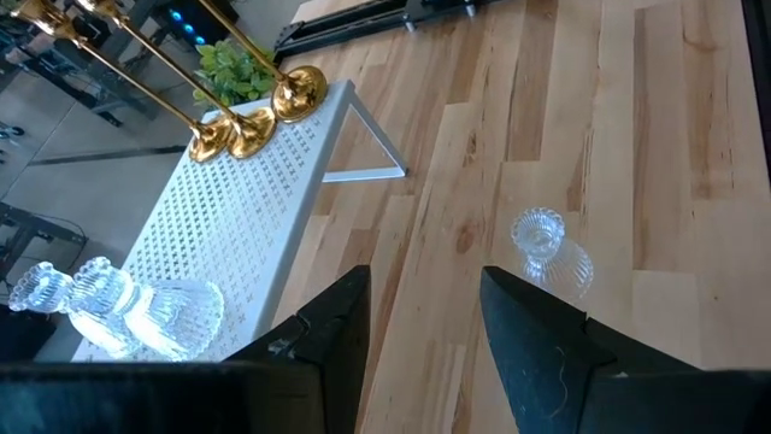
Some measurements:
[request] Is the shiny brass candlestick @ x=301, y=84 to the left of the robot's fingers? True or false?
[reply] true
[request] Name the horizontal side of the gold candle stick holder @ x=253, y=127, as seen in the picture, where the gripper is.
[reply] right
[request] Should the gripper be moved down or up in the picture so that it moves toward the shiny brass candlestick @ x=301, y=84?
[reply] up
